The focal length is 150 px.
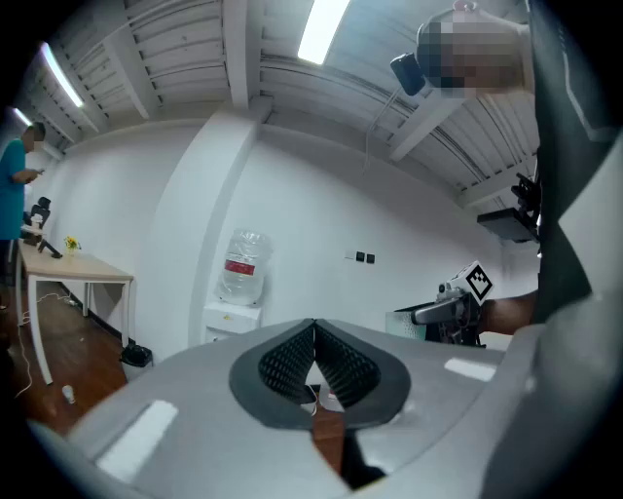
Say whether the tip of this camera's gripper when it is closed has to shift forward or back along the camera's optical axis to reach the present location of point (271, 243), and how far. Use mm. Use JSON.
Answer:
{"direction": "forward", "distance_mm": 829}

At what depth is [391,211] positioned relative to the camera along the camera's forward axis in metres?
1.657

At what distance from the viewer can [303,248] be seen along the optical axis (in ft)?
4.360

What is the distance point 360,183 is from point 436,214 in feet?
4.630

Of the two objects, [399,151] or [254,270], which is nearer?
[254,270]

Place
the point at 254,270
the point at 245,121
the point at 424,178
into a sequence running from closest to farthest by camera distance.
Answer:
the point at 254,270 → the point at 245,121 → the point at 424,178

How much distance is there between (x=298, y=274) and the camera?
4.174 feet

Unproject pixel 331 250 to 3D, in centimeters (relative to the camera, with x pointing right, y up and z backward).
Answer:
(17.2, -3.8, -138.6)

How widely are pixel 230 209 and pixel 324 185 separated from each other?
0.983 meters

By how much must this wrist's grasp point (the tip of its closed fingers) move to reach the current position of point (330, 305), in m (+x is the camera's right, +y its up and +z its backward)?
(0.148, -0.482, -1.171)

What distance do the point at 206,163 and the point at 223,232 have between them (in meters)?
0.623

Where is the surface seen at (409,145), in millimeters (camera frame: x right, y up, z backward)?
(1235, 1306, -1468)

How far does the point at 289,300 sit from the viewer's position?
1.210 m

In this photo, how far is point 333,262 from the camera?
4.487 ft

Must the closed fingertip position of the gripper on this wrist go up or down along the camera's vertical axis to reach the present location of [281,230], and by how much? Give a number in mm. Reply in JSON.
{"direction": "up", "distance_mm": 204}

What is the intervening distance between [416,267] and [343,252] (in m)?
1.014

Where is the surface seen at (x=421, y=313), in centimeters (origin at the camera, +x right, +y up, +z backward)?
(18.0, -11.0, -19.9)

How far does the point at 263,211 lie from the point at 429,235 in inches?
85.09

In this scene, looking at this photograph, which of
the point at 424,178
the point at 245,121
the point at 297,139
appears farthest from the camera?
the point at 424,178

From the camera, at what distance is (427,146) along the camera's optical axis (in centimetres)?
162.2

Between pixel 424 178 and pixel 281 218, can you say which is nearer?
pixel 281 218

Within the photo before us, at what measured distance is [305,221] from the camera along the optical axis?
1.382 meters

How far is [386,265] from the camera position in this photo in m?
1.498

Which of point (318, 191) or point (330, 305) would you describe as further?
point (318, 191)

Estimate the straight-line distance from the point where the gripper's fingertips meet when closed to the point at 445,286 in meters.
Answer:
0.319

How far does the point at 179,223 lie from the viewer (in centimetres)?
85.2

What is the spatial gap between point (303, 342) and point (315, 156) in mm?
1856
